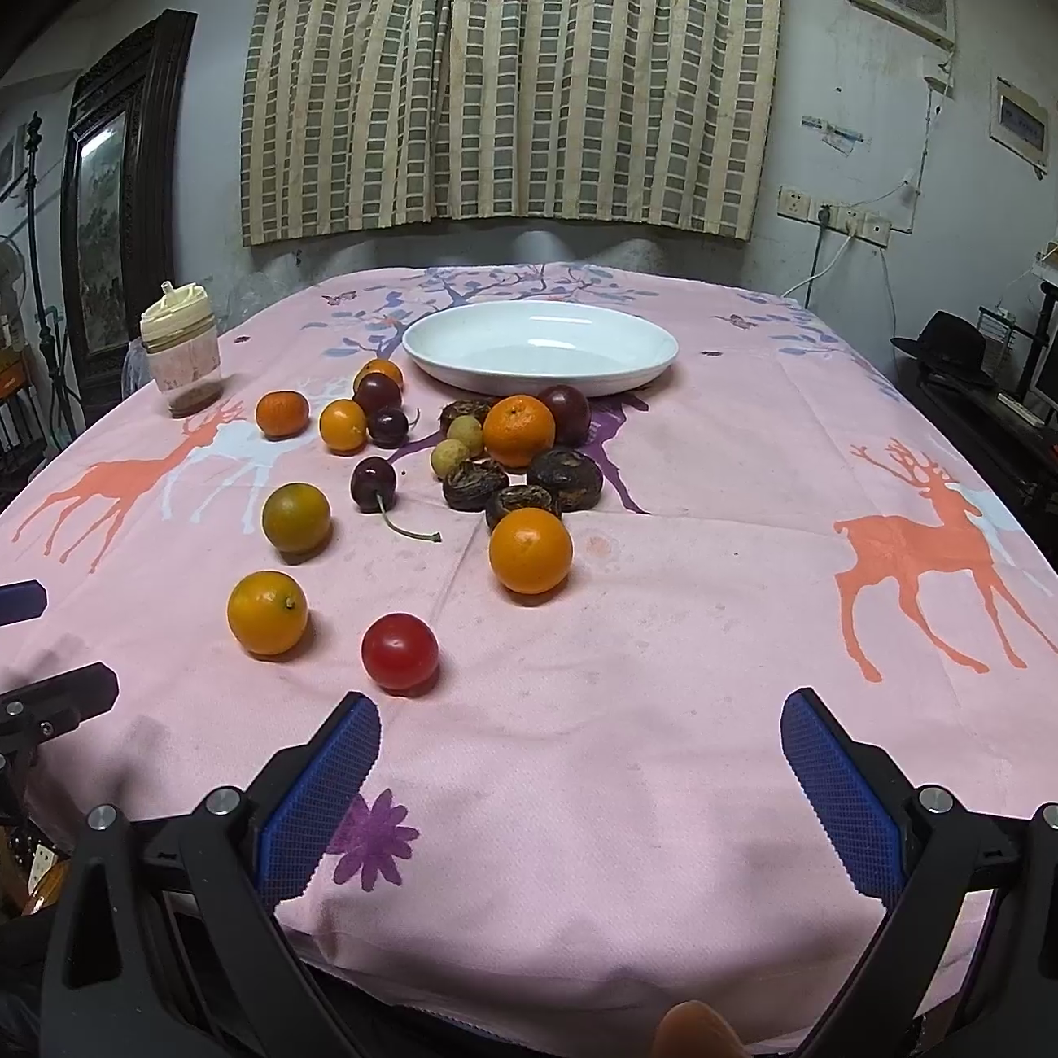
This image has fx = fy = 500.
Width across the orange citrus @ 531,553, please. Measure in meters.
0.036 m
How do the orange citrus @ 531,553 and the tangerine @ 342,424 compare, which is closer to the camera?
The orange citrus sits closer.
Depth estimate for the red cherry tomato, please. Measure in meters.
It's roughly 0.170 m from the lens.
